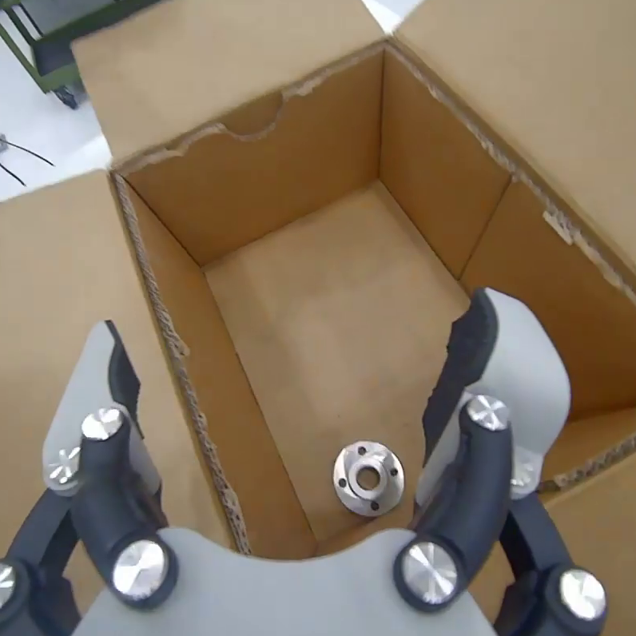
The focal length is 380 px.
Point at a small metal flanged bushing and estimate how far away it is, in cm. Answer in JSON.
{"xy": [366, 471], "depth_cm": 31.2}
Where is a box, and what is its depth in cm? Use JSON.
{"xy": [565, 134], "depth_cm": 20.0}
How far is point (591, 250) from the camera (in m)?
0.192
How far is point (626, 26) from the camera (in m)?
0.190
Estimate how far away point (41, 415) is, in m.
0.201
